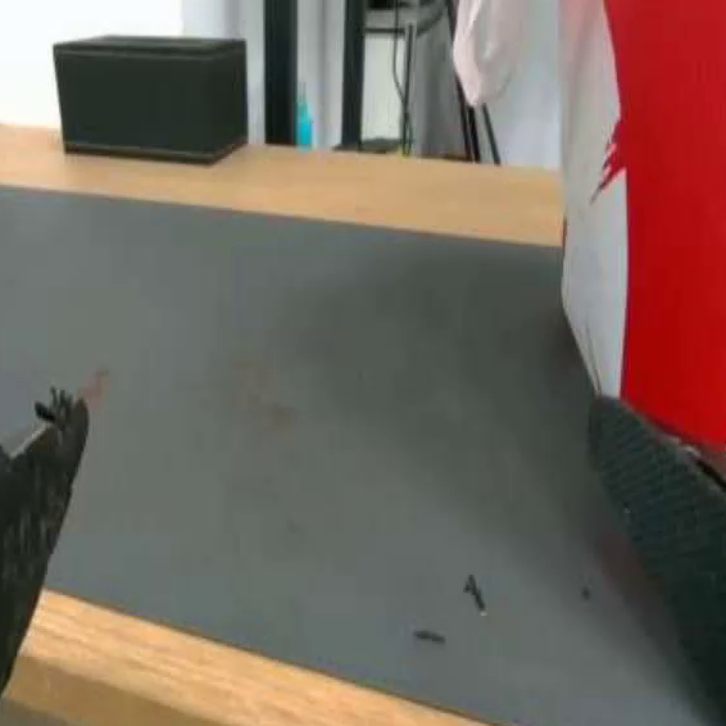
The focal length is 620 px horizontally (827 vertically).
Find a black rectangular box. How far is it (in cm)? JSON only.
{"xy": [137, 95], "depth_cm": 71.8}
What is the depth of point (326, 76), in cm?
134.8
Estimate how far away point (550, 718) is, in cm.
20.2
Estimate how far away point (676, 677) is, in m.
0.212
